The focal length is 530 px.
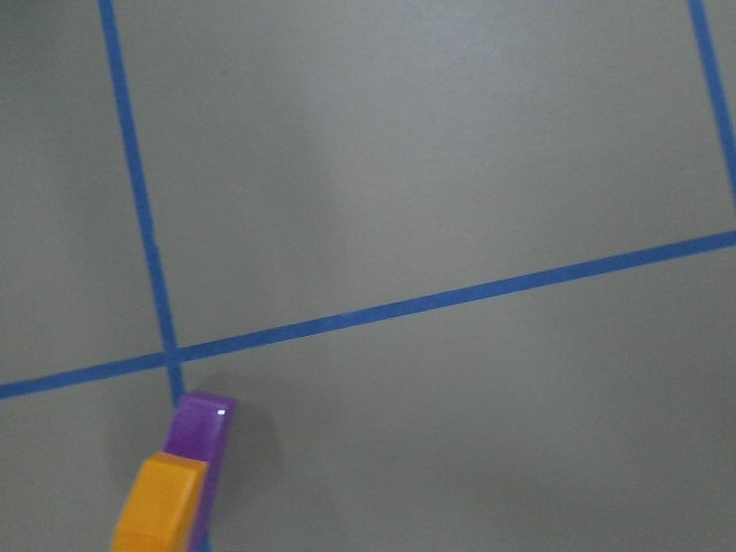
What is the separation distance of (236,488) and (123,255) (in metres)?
0.178

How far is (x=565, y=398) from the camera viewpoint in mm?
365

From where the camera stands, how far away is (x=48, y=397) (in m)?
0.367

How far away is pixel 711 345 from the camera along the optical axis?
36.5cm

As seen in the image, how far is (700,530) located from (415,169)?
31.6cm

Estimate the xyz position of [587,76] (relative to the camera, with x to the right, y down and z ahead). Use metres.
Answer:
(0.151, -0.138, 0.369)

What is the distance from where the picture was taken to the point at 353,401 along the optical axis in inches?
14.39

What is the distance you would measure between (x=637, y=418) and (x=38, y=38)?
19.46 inches

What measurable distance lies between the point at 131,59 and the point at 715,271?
1.418 feet

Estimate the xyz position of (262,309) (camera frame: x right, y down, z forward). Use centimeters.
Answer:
(-7.4, 2.5, 36.7)

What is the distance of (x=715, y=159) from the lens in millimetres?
368

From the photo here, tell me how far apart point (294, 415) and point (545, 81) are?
290 mm

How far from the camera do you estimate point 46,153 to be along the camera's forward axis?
0.371 meters

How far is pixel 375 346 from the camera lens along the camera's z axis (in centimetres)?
36.6

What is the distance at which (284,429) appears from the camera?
14.38 inches

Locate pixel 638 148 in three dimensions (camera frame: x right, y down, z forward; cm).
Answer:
(18.7, -8.7, 36.8)

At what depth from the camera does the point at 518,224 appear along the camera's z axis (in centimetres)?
36.7

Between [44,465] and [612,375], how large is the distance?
0.396 meters
